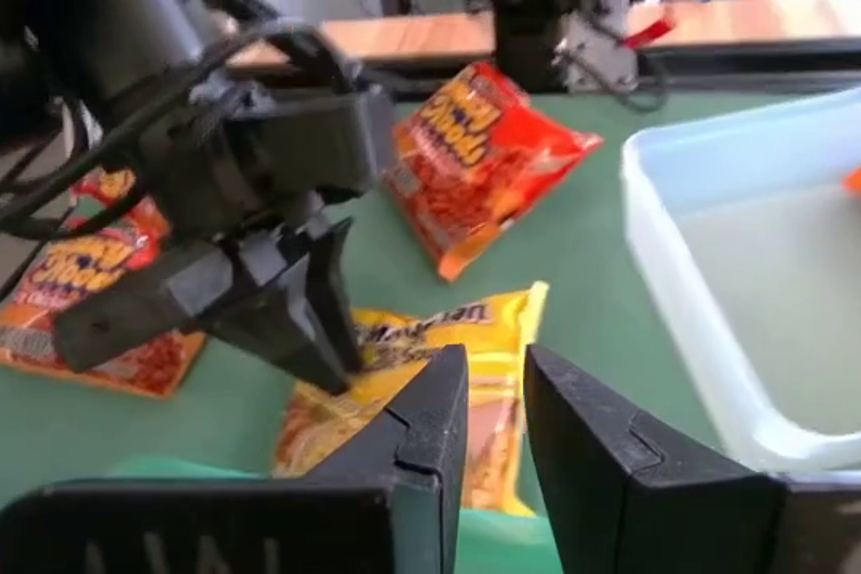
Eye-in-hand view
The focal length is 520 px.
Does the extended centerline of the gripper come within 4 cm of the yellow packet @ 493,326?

No.

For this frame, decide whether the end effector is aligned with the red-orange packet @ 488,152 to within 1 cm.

No.

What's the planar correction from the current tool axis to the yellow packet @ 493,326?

The sideways and vertical offset from the gripper's axis to the yellow packet @ 493,326 is 0.8 cm to the right and 5.3 cm down.

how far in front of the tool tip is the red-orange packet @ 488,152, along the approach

To be level with the red-orange packet @ 488,152, the gripper must still advance 25.0 cm.

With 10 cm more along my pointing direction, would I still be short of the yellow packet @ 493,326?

Yes.

